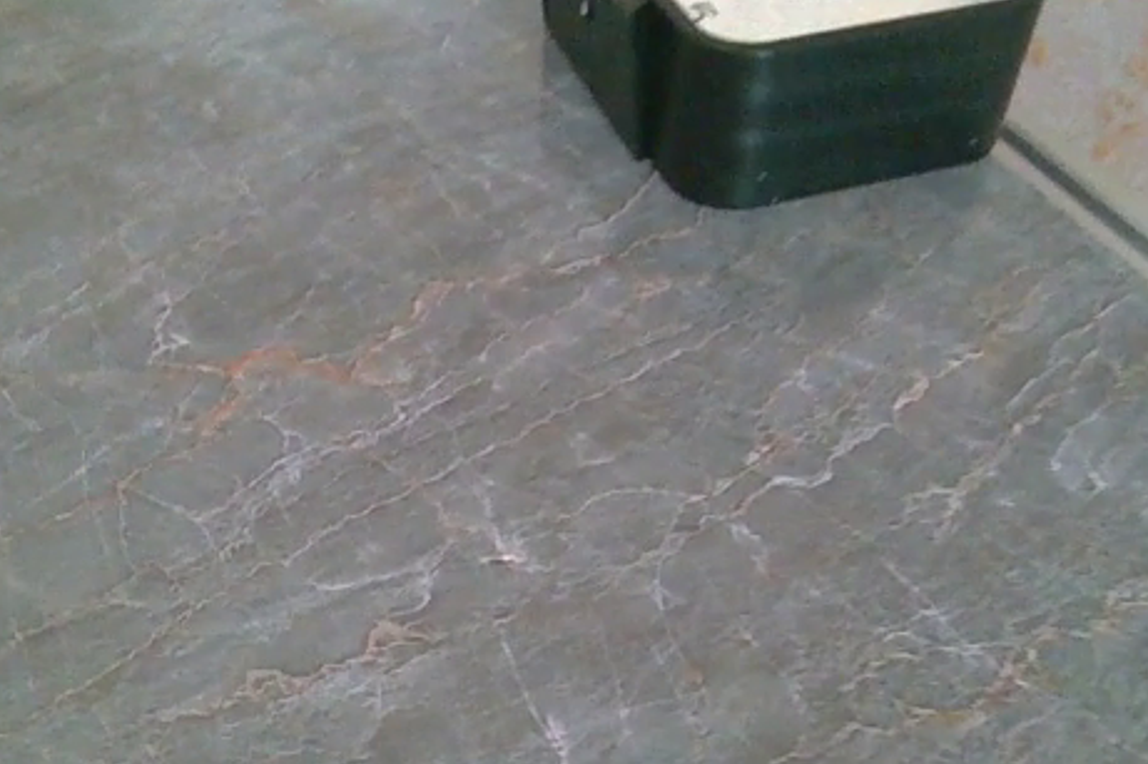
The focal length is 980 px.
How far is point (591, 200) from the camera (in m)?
0.257
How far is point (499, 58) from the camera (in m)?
0.308
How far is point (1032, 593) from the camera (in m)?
0.177
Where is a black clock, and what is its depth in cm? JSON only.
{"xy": [778, 55], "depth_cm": 22.4}
